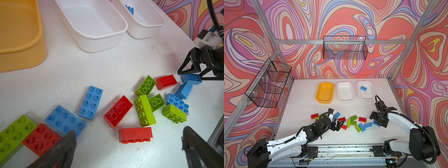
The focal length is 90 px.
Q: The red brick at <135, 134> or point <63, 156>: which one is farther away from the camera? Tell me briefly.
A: Looks like the red brick at <135, 134>.
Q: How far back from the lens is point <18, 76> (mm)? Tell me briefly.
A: Roughly 220 mm.
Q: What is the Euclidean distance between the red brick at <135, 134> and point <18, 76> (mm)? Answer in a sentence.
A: The distance is about 267 mm.
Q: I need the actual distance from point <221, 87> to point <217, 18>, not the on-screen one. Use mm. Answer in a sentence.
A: They're about 325 mm apart.
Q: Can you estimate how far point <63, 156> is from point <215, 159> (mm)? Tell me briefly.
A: Around 108 mm.
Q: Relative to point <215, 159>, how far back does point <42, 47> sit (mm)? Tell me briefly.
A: Estimated 171 mm.
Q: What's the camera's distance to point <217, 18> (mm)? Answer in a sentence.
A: It's roughly 407 mm from the lens.
